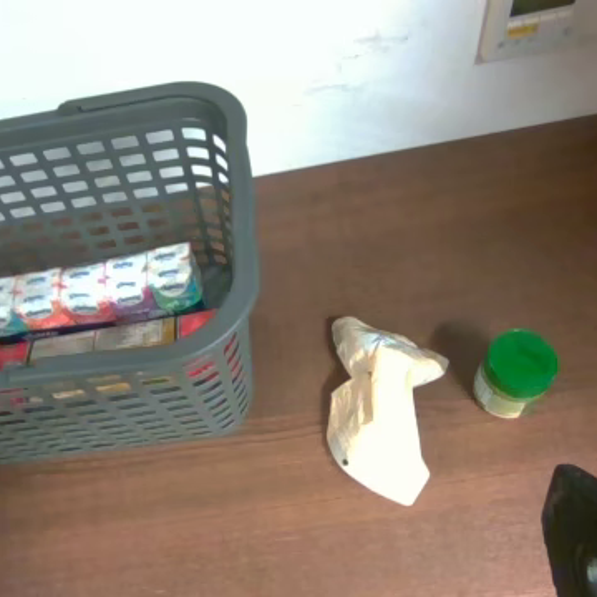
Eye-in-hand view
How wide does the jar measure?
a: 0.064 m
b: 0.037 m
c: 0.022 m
a
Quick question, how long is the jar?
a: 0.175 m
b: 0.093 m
b
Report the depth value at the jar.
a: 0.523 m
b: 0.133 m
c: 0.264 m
a
